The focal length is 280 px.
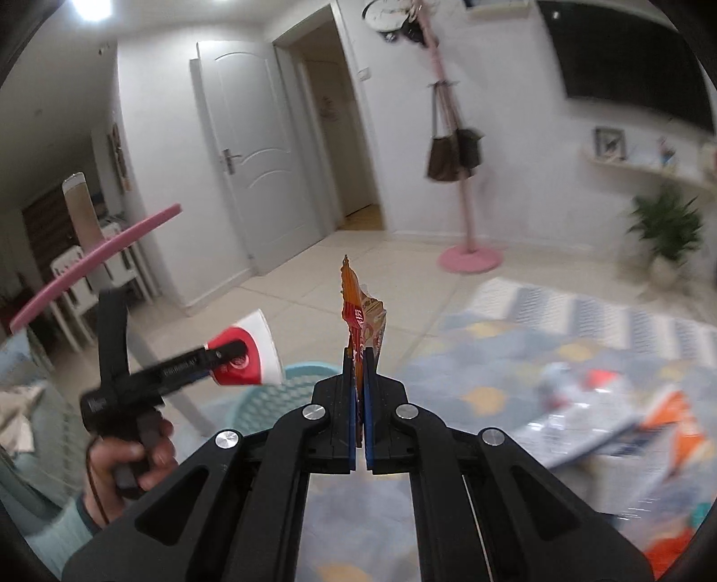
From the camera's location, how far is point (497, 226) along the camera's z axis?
4.965 feet

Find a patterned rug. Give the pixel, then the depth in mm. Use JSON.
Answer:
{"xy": [515, 340], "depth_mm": 374}

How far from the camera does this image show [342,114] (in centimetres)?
278.2

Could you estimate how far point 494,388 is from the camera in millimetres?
312

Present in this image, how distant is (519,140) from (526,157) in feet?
0.335

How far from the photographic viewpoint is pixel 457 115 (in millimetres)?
1136

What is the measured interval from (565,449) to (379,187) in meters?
1.942

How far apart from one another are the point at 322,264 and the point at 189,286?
3.277 feet

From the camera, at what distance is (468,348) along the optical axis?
39.1 centimetres

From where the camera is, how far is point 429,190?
5.504 feet

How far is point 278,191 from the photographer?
2080 mm

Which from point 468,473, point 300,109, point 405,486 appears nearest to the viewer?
point 468,473

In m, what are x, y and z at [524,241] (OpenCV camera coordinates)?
(1.002, -0.299, 1.442)

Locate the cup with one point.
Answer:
[251,353]

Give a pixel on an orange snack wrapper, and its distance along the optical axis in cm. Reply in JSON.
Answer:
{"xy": [359, 314], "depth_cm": 12.4}

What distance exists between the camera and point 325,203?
252.9cm

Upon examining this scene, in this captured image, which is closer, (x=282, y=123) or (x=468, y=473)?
(x=468, y=473)

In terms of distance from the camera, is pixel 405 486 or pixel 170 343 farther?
pixel 170 343

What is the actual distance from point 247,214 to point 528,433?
2.079 meters

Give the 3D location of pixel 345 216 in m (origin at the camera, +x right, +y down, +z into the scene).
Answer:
(-0.144, -0.832, 3.038)
